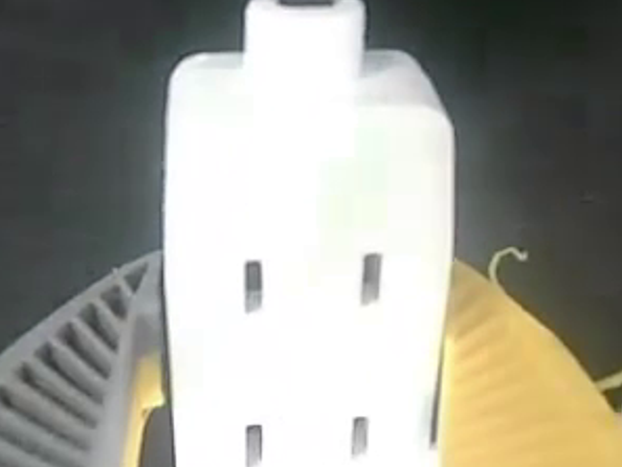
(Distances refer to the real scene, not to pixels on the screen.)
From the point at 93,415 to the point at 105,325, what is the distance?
0.015 m

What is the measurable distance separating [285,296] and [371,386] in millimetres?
18

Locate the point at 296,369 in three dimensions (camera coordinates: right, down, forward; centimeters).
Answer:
(-0.2, 1.7, 11.9)

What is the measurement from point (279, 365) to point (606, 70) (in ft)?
0.237

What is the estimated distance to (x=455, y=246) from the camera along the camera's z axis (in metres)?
0.176

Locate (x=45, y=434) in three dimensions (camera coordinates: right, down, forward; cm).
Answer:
(-2.6, 1.9, 9.4)

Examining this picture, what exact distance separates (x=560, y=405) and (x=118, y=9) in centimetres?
7.1

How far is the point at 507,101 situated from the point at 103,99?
0.207ft

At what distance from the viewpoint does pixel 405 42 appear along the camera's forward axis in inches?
5.42

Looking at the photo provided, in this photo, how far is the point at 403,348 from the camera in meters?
0.118

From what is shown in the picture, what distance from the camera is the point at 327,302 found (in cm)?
11.3

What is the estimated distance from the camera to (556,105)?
15.3cm

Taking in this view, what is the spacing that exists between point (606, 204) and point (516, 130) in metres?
0.031

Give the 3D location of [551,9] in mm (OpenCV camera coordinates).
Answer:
(35, -33, 138)

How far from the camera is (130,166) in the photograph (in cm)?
14.1

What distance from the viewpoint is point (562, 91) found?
150 mm

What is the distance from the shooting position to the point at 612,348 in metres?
0.216

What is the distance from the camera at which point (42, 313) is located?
6.37 inches
